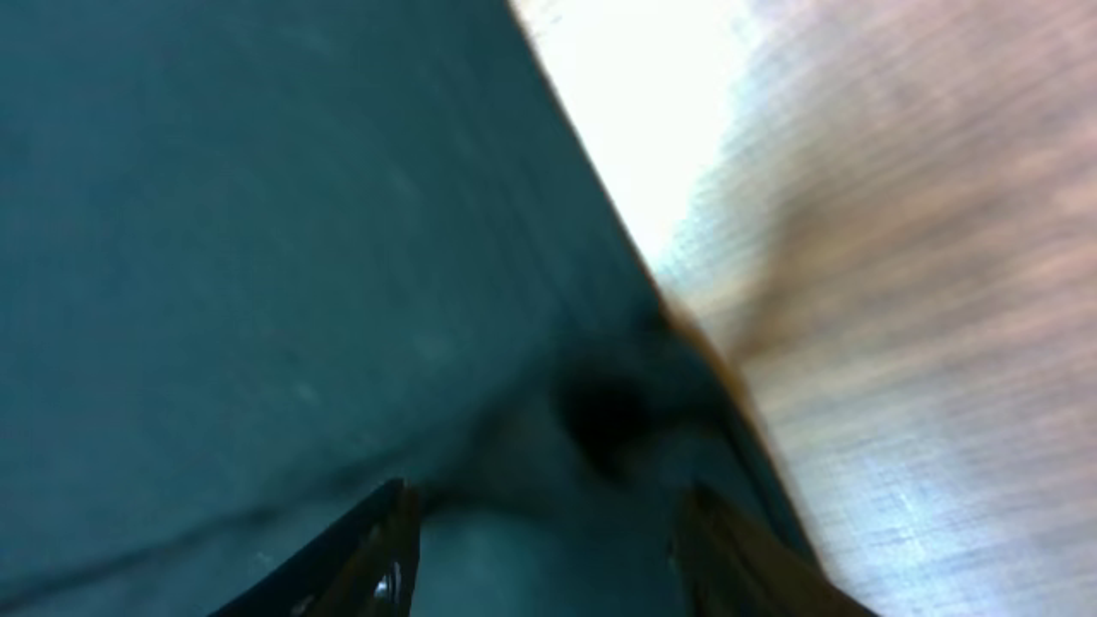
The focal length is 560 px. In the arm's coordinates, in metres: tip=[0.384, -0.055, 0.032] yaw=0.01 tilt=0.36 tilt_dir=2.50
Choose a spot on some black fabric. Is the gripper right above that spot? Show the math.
Black fabric: pixel (311, 232)
Where the gripper would land: (591, 419)
Gap right in the picture ≈ -0.077 m
Gap up in the picture ≈ 0.042 m
Picture right, in the arm's axes = (cos(yaw), sin(yaw)) = (cos(0.01), sin(0.01)) = (1.000, 0.010)
Picture up, in the arm's axes = (-sin(yaw), cos(yaw)) = (-0.010, 1.000)
Move = gap right × picture right + gap up × picture up = -0.077 × (1.000, 0.010) + 0.042 × (-0.010, 1.000) = (-0.077, 0.041) m
New position = tip + move = (0.384, -0.055) + (-0.077, 0.041) = (0.307, -0.014) m
Length of the move = √((-0.077)² + 0.041²) = 0.087 m
Lined up (within 0.02 m)? 0.087 ≥ 0.02, so no
